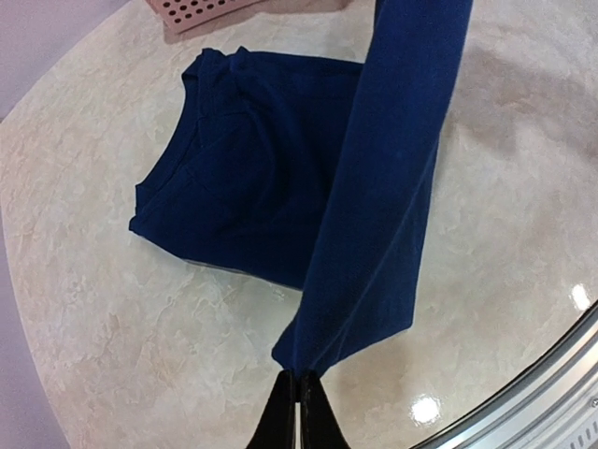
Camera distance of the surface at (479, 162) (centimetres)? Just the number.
25.4
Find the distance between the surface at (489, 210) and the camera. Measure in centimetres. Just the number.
24.4
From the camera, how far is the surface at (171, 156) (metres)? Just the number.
0.304
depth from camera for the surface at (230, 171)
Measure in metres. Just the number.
0.280
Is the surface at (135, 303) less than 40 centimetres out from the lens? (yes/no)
yes
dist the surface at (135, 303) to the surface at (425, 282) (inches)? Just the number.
10.6
